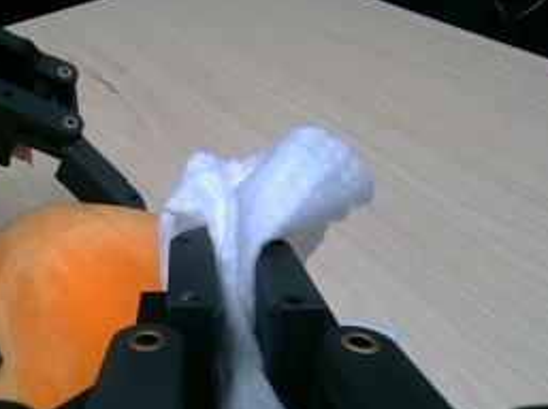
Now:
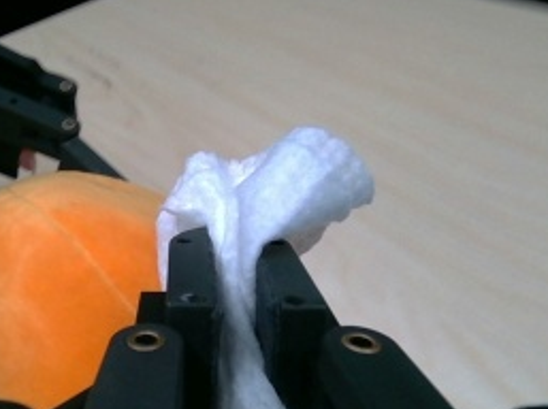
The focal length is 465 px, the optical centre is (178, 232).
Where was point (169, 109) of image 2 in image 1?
[177, 123]
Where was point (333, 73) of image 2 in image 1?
[344, 101]
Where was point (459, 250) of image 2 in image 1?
[472, 298]
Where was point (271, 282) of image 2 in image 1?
on the gripper
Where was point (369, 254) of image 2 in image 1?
[383, 295]
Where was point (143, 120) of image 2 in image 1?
[150, 131]
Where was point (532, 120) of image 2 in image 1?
[538, 169]
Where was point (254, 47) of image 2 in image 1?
[264, 67]
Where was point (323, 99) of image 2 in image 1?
[334, 127]
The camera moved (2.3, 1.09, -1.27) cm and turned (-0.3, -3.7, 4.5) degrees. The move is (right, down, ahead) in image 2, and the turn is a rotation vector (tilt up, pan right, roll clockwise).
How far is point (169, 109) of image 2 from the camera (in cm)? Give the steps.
Same point in image 1: (177, 123)
Lens distortion: small
With the camera's turn undone = (177, 123) rotated by (0.3, 3.7, -4.5) degrees = (198, 120)
Disparity in x = 198 - 169 = 29 px
Pixels from centre = 198 - 178 = 20 px
Depth = (focal length × move right - pixels from centre × move ahead) / disparity = (465 × 2.3 - 20 × (-1.27)) / 29 = (1069.5 - (-25.4)) / 29 = 1094.9 / 29 = 37.8 cm
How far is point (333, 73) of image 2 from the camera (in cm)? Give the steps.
Same point in image 1: (344, 101)
Lens distortion: small
With the camera's turn undone = (344, 101) rotated by (0.3, 3.7, -4.5) degrees = (368, 81)
Disparity in x = 368 - 333 = 35 px
Pixels from centre = 368 - 178 = 190 px
Depth = (focal length × move right - pixels from centre × move ahead) / disparity = (465 × 2.3 - 190 × (-1.27)) / 35 = (1069.5 - (-241.3)) / 35 = 1310.8 / 35 = 37.5 cm
